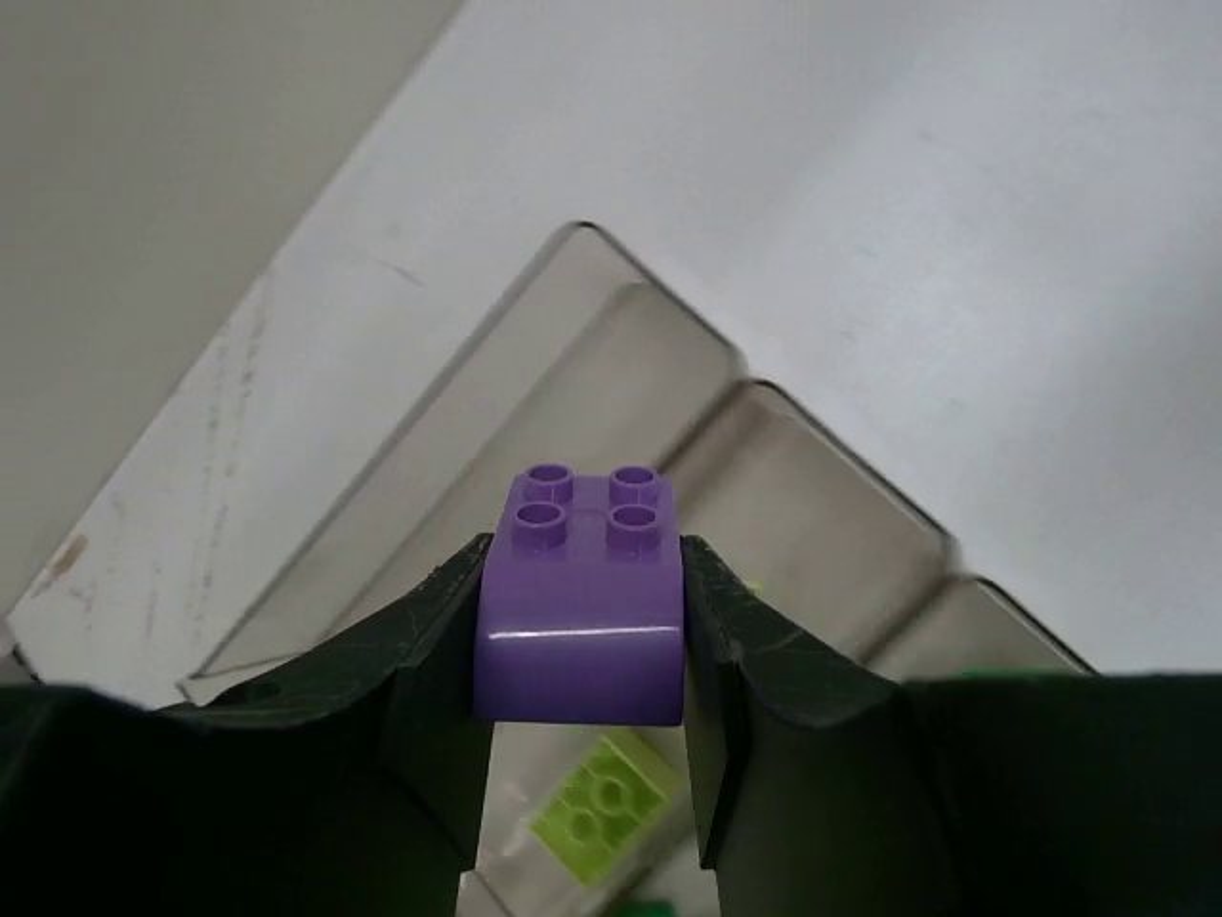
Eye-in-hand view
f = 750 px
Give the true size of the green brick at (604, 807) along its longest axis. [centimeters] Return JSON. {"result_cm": 5.1}
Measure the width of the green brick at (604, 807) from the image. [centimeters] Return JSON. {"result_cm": 3.1}
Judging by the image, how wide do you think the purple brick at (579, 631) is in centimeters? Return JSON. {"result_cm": 3.0}
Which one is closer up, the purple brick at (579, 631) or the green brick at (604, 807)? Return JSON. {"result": "purple brick"}
